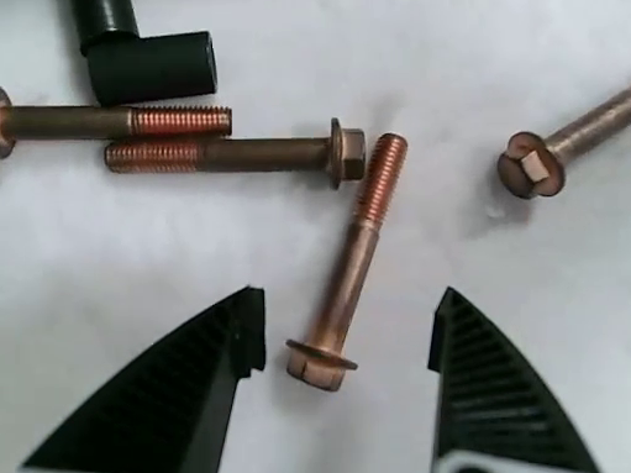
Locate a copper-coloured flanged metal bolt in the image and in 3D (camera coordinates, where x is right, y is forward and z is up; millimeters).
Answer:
(348,255), at (10, 162, -5)

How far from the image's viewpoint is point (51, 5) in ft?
0.57

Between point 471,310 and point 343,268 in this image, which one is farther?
point 343,268

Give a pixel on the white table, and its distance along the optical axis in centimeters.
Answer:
(588,299), 17.0 centimeters

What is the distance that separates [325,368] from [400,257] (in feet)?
0.13

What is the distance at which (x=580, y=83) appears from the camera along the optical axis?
179 mm

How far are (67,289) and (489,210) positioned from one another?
12.9cm

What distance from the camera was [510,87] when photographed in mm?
177

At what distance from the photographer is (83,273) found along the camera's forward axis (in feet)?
0.53

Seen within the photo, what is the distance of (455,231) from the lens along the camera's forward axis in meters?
0.17

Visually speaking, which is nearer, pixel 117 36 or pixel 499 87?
pixel 117 36

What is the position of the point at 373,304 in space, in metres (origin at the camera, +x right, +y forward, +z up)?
(0.017, 0.167, -0.020)

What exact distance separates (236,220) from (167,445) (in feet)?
0.29

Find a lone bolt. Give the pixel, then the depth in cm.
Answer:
[608, 127], 16.8 cm

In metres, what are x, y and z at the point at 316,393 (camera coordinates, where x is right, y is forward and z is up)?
(0.000, 0.163, -0.045)

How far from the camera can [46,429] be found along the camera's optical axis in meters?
0.16

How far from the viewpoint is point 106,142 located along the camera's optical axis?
0.17 meters

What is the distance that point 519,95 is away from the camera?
0.18m

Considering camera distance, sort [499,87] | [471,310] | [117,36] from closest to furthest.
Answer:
1. [471,310]
2. [117,36]
3. [499,87]

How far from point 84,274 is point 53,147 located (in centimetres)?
4.0
